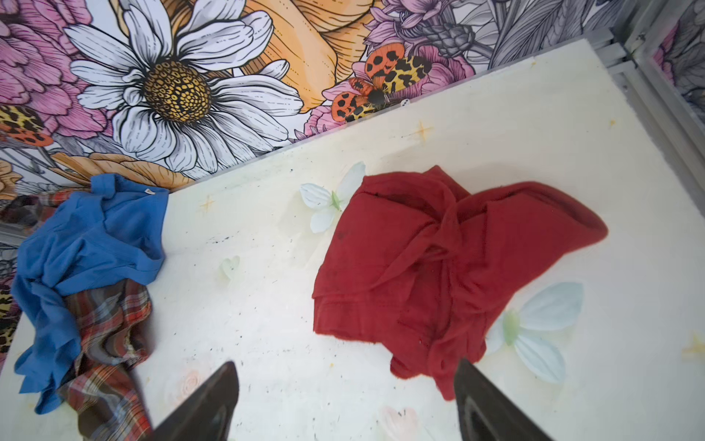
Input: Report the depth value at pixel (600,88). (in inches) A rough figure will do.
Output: 11 inches.
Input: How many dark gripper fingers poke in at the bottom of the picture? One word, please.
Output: Two
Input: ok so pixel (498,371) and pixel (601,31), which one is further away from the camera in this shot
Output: Pixel (601,31).
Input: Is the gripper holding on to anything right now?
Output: No, the gripper doesn't appear to be holding anything.
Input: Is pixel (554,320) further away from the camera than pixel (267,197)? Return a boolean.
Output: False
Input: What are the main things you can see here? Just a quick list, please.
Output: Red cloth, blue cloth, plaid cloth, floral-printed surfaces, gripper fingers
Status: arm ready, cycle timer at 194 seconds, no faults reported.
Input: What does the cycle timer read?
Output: 194 seconds
